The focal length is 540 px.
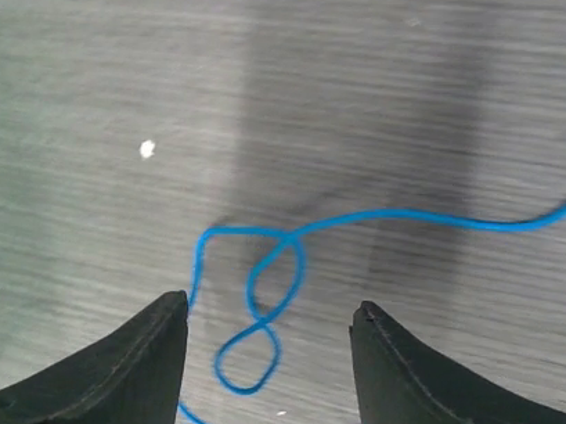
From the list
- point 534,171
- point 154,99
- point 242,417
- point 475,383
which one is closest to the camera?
point 475,383

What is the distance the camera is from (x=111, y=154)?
0.544 feet

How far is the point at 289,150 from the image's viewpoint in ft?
0.49

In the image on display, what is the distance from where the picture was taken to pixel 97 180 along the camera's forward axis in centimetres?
17.1

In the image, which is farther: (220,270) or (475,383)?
(220,270)

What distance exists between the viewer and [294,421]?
0.18 metres

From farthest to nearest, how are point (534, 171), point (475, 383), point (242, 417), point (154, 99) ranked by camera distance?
1. point (242, 417)
2. point (154, 99)
3. point (534, 171)
4. point (475, 383)

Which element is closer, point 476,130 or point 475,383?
point 475,383

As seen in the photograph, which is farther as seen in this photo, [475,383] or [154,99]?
[154,99]

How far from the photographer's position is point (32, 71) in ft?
0.54

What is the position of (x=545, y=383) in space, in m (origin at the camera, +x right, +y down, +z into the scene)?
(0.073, 0.047, 0.148)

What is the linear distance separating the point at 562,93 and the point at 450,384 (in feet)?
0.25

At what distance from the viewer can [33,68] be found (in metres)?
0.16

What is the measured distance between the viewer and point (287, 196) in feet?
0.50

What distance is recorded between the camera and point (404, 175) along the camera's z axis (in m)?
0.14

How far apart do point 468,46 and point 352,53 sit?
2.7 centimetres

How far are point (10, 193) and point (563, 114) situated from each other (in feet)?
0.55

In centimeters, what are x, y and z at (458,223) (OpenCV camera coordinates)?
(4.5, 0.3, 14.1)

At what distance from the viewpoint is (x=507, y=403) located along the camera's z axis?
0.252 ft

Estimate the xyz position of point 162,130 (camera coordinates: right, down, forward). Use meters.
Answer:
(-0.035, -0.023, 0.158)

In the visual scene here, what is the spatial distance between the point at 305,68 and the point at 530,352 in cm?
9.7

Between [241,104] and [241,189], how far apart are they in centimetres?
2.4

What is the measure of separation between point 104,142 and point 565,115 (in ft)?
0.41
